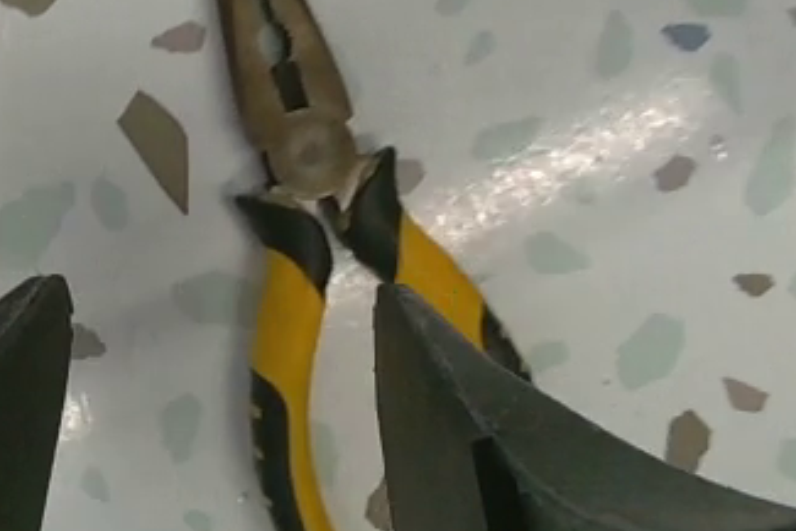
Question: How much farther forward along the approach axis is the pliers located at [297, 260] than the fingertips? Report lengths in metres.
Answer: 0.034 m

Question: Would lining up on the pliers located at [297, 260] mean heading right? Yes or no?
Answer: yes

